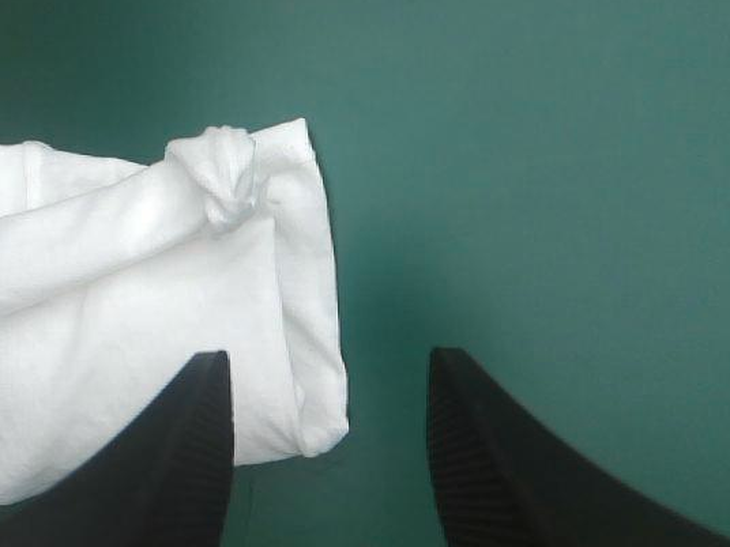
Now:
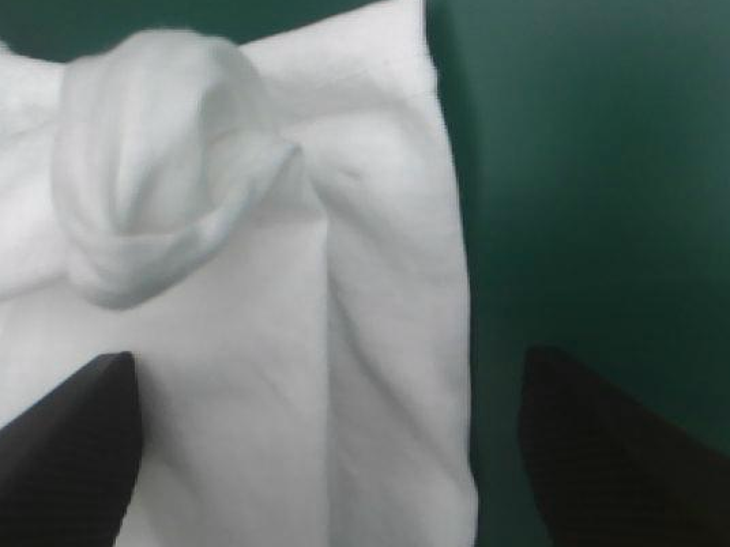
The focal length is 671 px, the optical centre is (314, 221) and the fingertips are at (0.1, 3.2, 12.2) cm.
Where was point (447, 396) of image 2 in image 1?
[327, 318]
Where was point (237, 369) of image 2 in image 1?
[239, 291]
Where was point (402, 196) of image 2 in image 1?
[301, 210]
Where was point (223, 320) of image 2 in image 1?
[231, 267]
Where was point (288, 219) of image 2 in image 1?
[257, 217]
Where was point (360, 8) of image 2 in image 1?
[276, 125]
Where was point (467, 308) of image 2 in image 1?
[334, 270]
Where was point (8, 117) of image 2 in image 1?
[66, 187]
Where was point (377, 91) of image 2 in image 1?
[287, 161]
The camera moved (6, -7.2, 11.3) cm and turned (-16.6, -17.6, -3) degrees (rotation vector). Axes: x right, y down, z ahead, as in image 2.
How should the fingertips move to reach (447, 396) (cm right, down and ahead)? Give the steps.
In image 1: (327, 318)
Lens distortion: small
Without the rotation = (327, 318) rotated by (16.6, 17.6, 3) degrees = (542, 127)
Parallax in y = 127 - 396 = -269 px
Pixels from centre = 127 - 221 = -94 px
Depth = (focal length · move down - pixels from centre · move ahead) / parallax = (671 · (-7.2) - (-94) · 11.3) / (-269) = (-4831.2 - (-1062.2)) / (-269) = -3769 / (-269) = 14.0 cm
Right of the camera = (x - centre x) · depth / focal length = (447 - 314) · 14.0 / 671 = 2.8 cm
Down from the camera = (y - centre y) · depth / focal length = (396 - 221) · 14.0 / 671 = 3.7 cm
Offset = (right, down, depth) - fingertips = (2.8, 3.7, 14.0) - (0.1, 3.2, 12.2) = (2.7, 0.5, 1.8) cm
Between the fingers? no
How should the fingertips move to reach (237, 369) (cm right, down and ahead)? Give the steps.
In image 1: (239, 291)
Lens distortion: small
Without the rotation = (239, 291) rotated by (16.6, 17.6, 3) degrees = (451, 94)
Parallax in y = 94 - 369 = -275 px
Pixels from centre = 94 - 221 = -127 px
Depth = (focal length · move down - pixels from centre · move ahead) / parallax = (671 · (-7.2) - (-127) · 11.3) / (-275) = (-4831.2 - (-1435.1)) / (-275) = -3396.1 / (-275) = 12.3 cm
Right of the camera = (x - centre x) · depth / focal length = (237 - 314) · 12.3 / 671 = -1.4 cm
Down from the camera = (y - centre y) · depth / focal length = (369 - 221) · 12.3 / 671 = 2.7 cm
Offset = (right, down, depth) - fingertips = (-1.4, 2.7, 12.3) - (0.1, 3.2, 12.2) = (-1.5, -0.5, 0.1) cm
Between the fingers? yes
